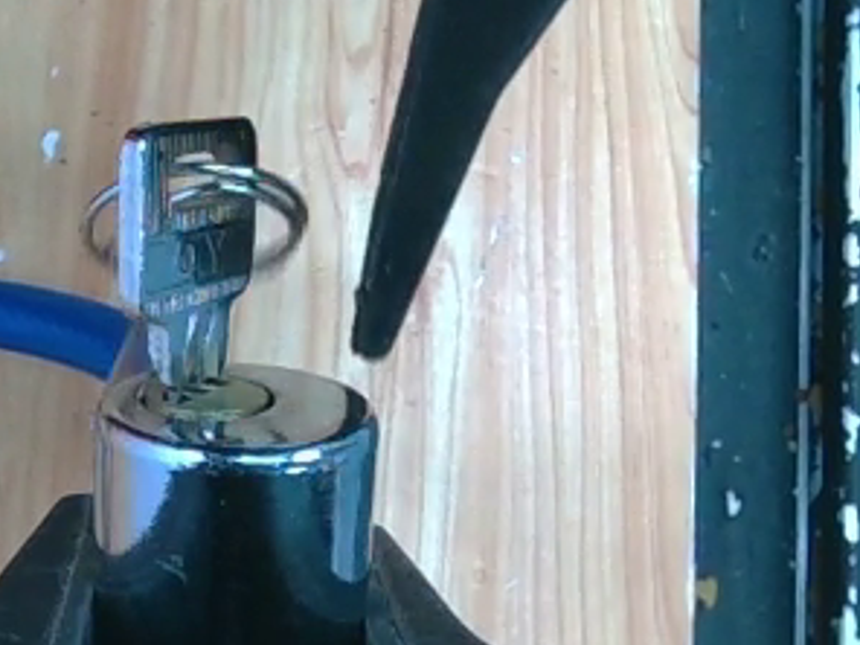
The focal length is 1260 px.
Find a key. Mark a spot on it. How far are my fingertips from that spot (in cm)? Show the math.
Where the fingertips would meet: at (245, 541), depth ≈ 14.9 cm
Key: at (181, 210), depth ≈ 10.3 cm
Ahead = object depth - fingertip depth = 10.3 - 14.9 = -4.6 cm
Right of the fingertips ≈ -0.5 cm
Down from the fingertips ≈ -3.3 cm
Total distance = √(ahead² + right² + down²) = √((-4.6)² + (-0.5)² + (-3.3)²) = 5.7 cm
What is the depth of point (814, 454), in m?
0.266
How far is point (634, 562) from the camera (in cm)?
25.5
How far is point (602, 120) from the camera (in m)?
0.267
